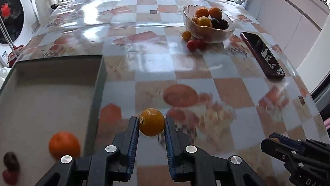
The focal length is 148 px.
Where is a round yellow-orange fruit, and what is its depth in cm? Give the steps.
Position in the image: (151, 121)
Edge pixels: (150, 108), (153, 136)
Size in the image = sqrt((153 - 150)**2 + (136 - 108)**2) = 28 px
True size ~ 2.2 cm
Distance = focal length * true size / size in the image = 148 * 2.2 / 28 = 11.6 cm
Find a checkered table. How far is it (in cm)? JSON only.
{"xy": [188, 67], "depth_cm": 24.5}
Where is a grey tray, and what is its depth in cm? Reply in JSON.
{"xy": [38, 91], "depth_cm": 19.6}
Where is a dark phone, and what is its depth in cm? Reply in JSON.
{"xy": [262, 54], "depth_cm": 27.4}
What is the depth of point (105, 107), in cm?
19.3
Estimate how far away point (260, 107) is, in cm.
19.5
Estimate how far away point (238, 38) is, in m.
0.32
